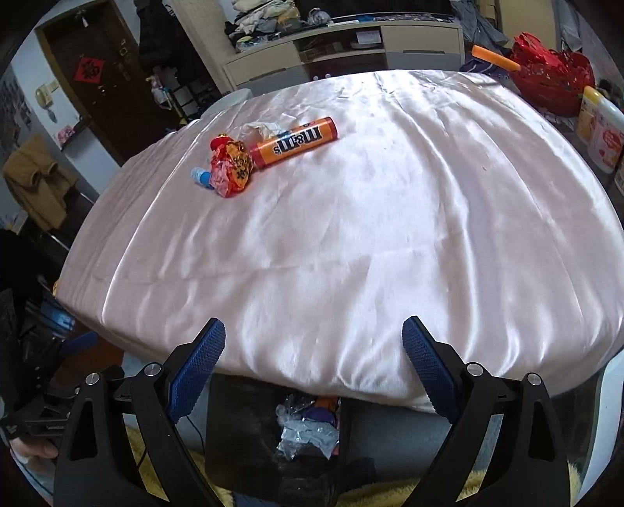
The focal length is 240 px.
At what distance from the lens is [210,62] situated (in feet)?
3.481

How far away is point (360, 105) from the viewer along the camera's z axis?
0.965ft

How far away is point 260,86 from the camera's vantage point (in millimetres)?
1260

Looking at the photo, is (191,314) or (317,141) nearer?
(191,314)

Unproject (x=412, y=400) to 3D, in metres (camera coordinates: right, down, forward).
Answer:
(0.059, 0.084, 0.113)

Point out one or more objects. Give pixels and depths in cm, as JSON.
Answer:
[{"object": "black trash bin", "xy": [242, 429], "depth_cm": 44.8}, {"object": "crumpled red wrapper", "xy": [230, 172], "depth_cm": 23.3}]

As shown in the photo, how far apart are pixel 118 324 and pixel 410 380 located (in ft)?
0.959

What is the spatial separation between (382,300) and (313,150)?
18.9cm

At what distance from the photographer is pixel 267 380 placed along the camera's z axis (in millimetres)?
144

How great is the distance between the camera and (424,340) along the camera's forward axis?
0.091 m

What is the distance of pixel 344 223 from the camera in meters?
0.184

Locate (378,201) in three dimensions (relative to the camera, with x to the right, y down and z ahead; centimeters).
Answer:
(5.4, -4.4, 18.6)

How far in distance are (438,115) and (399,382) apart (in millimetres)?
299

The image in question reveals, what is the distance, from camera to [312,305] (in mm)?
154

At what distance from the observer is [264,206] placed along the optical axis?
0.728ft

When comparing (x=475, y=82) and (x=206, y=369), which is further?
(x=475, y=82)

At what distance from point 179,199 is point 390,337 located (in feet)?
0.998

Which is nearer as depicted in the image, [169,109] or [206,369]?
[206,369]
